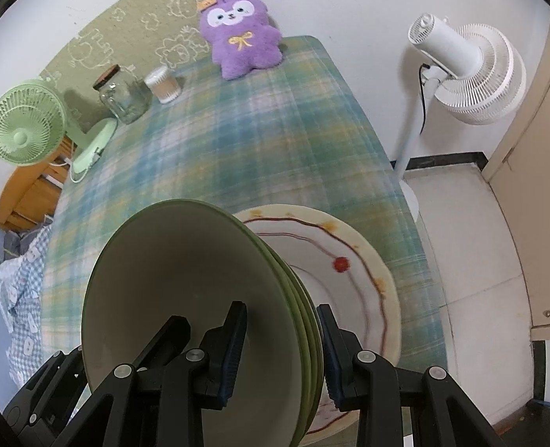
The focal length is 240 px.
Not the pixel distance, the real one: how far is the spot at column 214, row 99 from the spot at column 219, row 307? Answer in a sentence.
A straight line from the spot at column 214, row 99 to the spot at column 219, row 307 would be 38.7 cm long.
The spot at column 257, row 305 — depth? Answer in a sentence.
Along the camera's viewing axis, the spot at column 257, row 305 is 10.9 cm out.
Relative to the camera, is the spot at column 219, row 307 nearer than the spot at column 214, row 99? Write 1 for yes and 0 for no.
1
Along the viewing direction, how far away is the spot at column 351, row 399? Answer in a sentence.
The estimated depth of the spot at column 351, row 399 from the camera is 5.7 cm.
Tell me which of the spot at column 322, row 164 and the spot at column 313, row 237 sits nearer to the lens. Answer in a sentence.
Of the spot at column 313, row 237 and the spot at column 322, row 164, the one nearer the lens is the spot at column 313, row 237.
